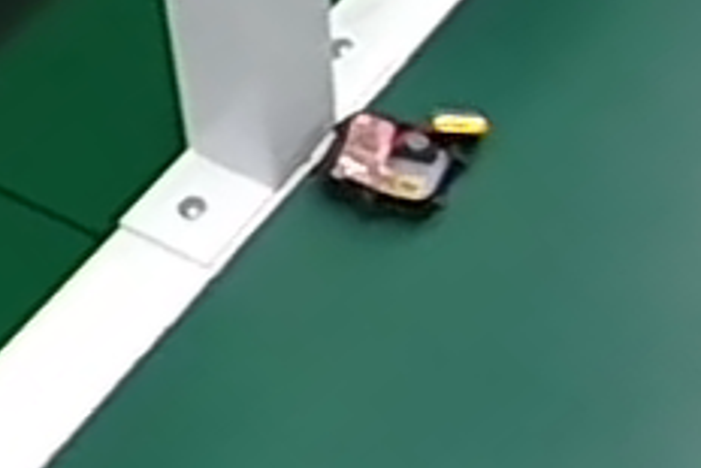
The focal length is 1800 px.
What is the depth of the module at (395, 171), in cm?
63.5
